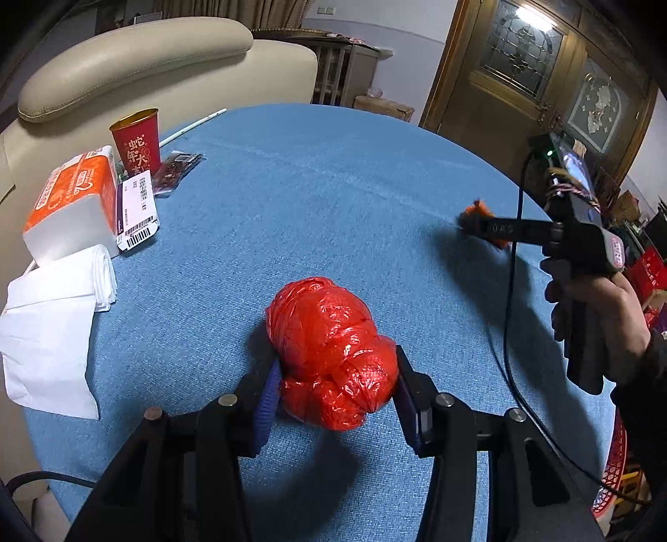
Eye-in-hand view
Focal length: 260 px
Query: Is the blue tablecloth @ (x=313, y=200) nearer than 100 mm to the camera or not? (yes/no)
Result: no
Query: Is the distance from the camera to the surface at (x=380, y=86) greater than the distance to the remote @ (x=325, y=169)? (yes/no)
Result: I don't see the remote anywhere in the frame.
Query: Locate the red paper cup and estimate the distance from the camera (millimeters).
Result: (x=138, y=142), 202 mm
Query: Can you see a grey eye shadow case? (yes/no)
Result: no
